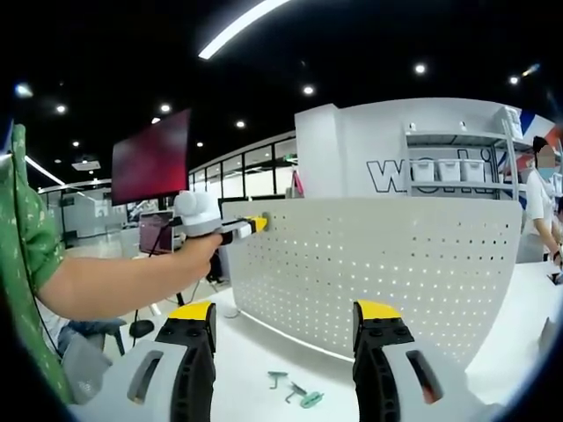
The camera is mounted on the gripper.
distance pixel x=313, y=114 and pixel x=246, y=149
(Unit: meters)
Looks like 2.59 m.
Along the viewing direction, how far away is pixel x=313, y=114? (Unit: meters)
I'd estimate 2.57 m.
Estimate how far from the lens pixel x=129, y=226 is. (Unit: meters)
About 3.50 m.
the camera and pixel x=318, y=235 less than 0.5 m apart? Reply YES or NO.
YES
